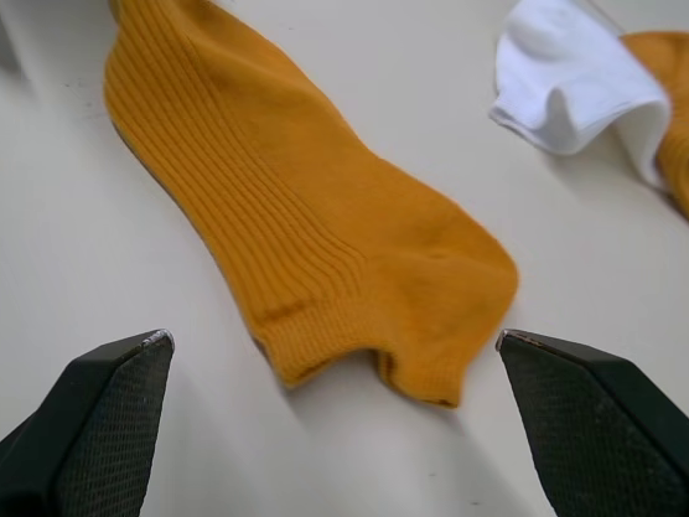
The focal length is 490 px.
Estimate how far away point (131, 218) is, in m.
0.151
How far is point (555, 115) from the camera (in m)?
0.219
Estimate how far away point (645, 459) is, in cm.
6.1
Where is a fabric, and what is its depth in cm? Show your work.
Location: (343, 257)
Endpoints: (108, 64), (462, 374)
Size in the image = √((462 - 108)² + (374 - 64)²) = 471 px
Actual size ≈ 15.5 cm
Depth = focal length × actual size / size in the image = 490 × 15.5 / 471 = 16.1 cm
